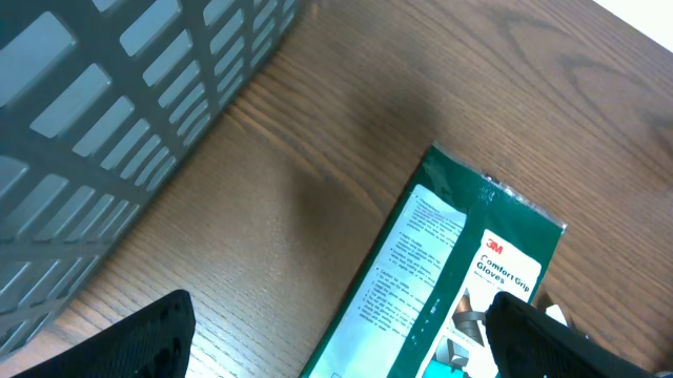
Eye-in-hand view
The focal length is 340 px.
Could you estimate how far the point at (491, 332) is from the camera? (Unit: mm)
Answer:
About 94 millimeters.
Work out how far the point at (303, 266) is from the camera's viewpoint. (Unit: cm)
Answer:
About 26.9 centimeters.
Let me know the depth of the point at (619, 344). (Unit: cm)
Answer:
About 29.9 centimeters.
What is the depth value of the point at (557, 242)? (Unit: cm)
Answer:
About 30.1 centimeters.
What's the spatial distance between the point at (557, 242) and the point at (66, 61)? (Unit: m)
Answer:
About 0.350 meters.
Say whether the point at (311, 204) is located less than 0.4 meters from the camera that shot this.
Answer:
Yes.
